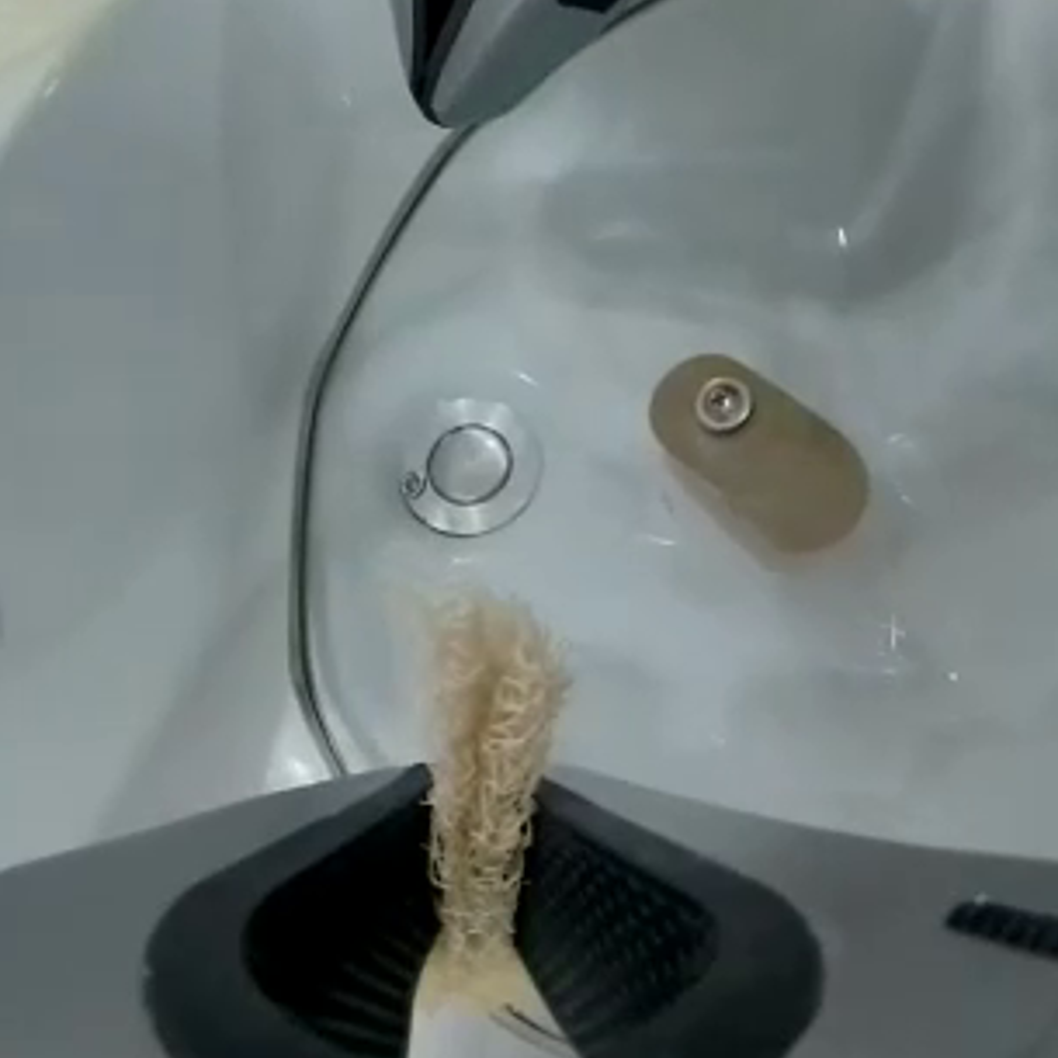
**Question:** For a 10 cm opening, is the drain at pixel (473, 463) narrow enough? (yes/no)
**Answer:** Yes.

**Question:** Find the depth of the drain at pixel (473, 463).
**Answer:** Approx. 21.2 cm.

